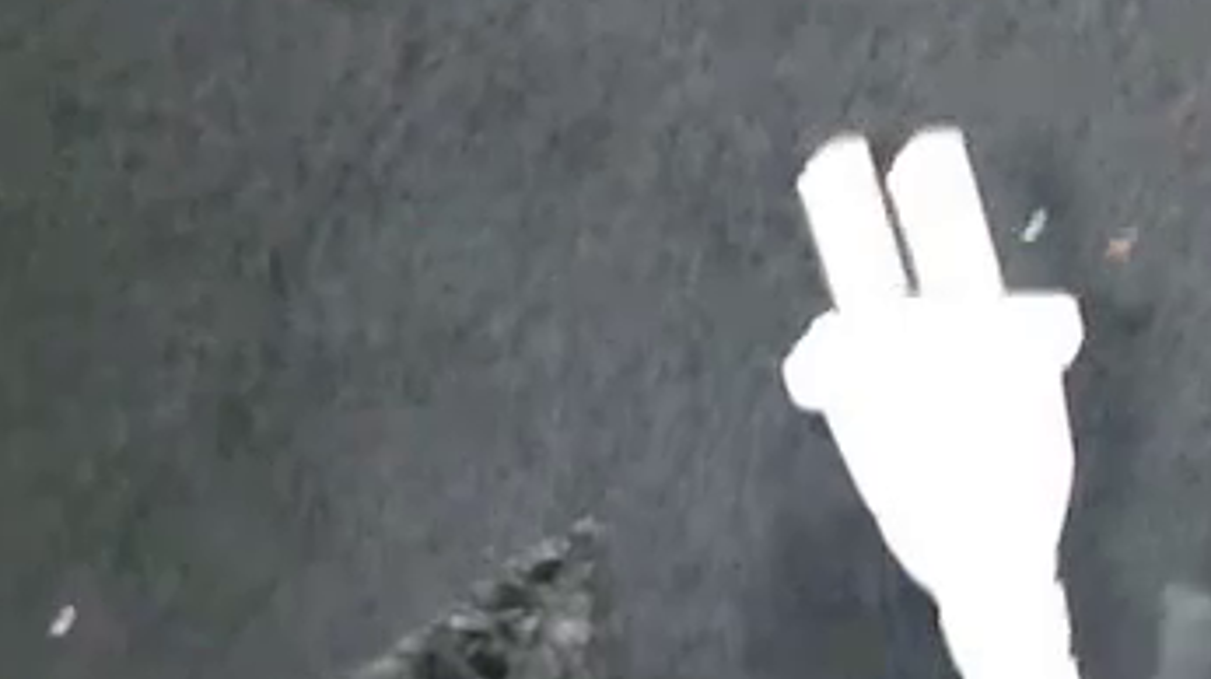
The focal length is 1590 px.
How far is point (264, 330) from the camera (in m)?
0.142
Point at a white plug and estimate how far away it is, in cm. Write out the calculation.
Pixel: (932, 369)
Opposite edges: (838, 447), (1073, 445)
Span in the image = sqrt((1073 - 838)^2 + (447 - 445)^2) = 235 px
Real span ≈ 2.0 cm
Distance = focal length * real span / span in the image = 1590 * 2.0 / 235 = 13.5 cm
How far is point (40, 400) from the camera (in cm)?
14.3
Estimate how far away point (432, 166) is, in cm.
13.8
